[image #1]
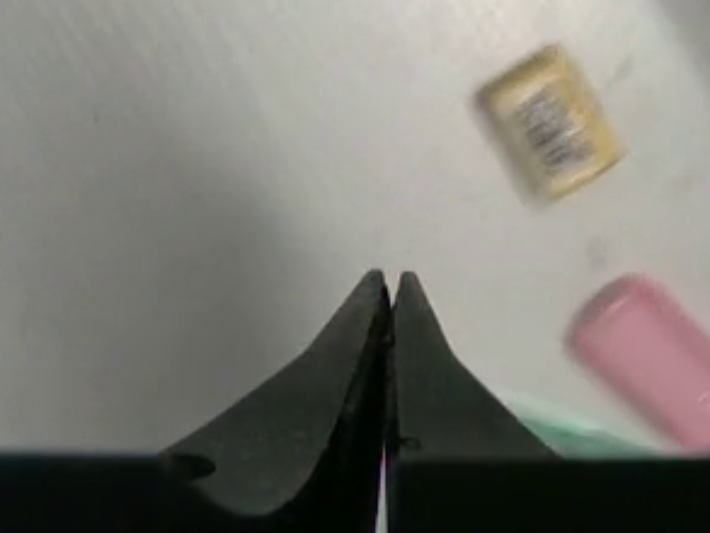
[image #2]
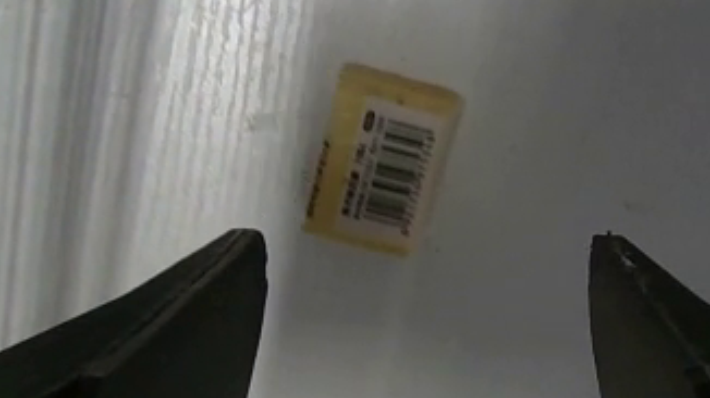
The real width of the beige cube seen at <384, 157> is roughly 23 mm.
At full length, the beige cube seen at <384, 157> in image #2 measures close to 34 mm.
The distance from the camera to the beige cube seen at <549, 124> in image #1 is 233 mm.
